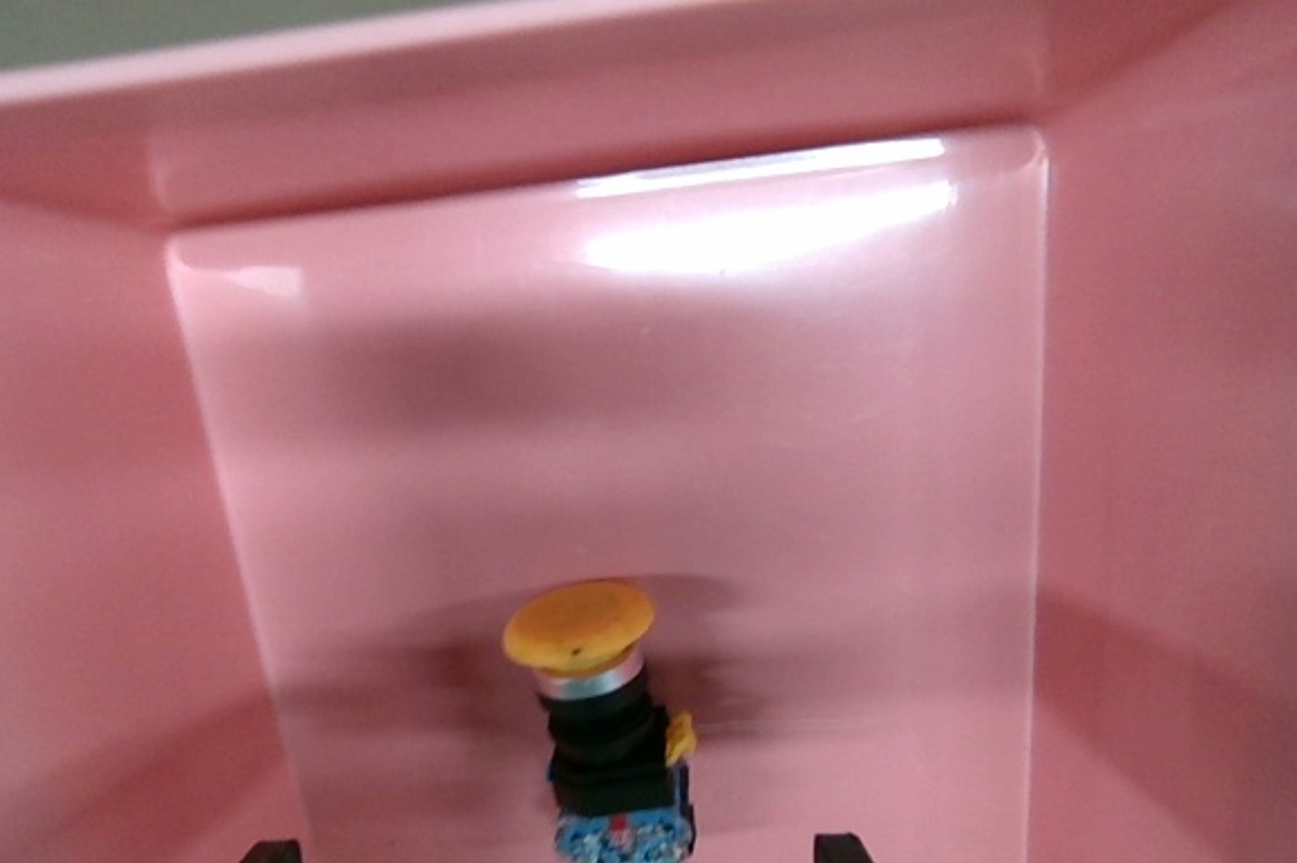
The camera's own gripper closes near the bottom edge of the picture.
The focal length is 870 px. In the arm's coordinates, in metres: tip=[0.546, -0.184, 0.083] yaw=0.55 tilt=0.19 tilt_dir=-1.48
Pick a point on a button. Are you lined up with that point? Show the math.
Button: at (602, 736)
Where the gripper would land: (593, 703)
Error right in the picture: about 0.002 m
Error up in the picture: about -0.010 m
Picture right, in the arm's axes = (cos(yaw), sin(yaw)) = (cos(0.55), sin(0.55)) = (0.853, 0.523)
Picture up, in the arm's axes = (-sin(yaw), cos(yaw)) = (-0.523, 0.853)
Move = error right * picture right + error up * picture up = 0.002 * (0.853, 0.523) + (-0.010) * (-0.523, 0.853) = (0.007, -0.007) m
Goal = tip + move = (0.546, -0.184) + (0.007, -0.007) = (0.553, -0.191) m
Distance to move = sqrt(0.007^2 + (-0.007)^2) = 0.010 m
Lined up (within 0.02 m)? 0.010 < 0.02, so yes
